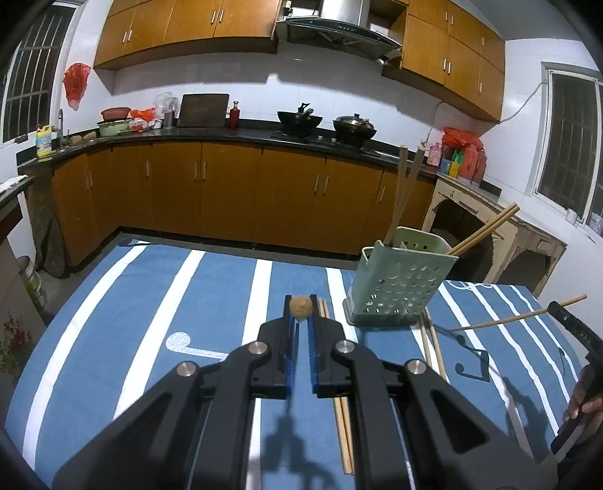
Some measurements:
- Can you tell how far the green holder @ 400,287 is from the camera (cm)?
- Close to 29.5 cm.
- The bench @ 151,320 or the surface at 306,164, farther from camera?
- The surface at 306,164 is deeper.
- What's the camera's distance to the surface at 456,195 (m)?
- I'd say 1.130 m.
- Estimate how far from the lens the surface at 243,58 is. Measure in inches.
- Depth: 54.2 in.
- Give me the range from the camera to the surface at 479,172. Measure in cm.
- I'd say 154.7 cm.
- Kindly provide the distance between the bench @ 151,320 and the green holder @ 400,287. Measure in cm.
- Estimated: 34.8 cm.
